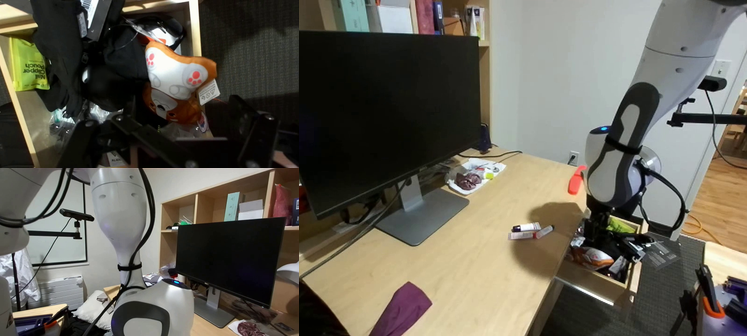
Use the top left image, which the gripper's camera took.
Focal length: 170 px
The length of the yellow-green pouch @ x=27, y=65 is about 92 millimetres.
